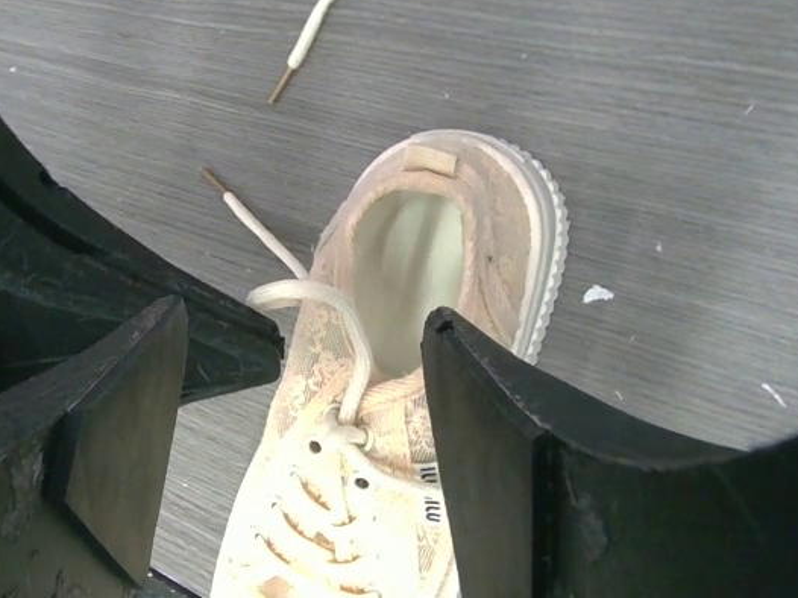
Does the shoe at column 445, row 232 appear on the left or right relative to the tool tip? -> Right.
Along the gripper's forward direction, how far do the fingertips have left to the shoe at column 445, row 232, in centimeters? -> 5 cm.
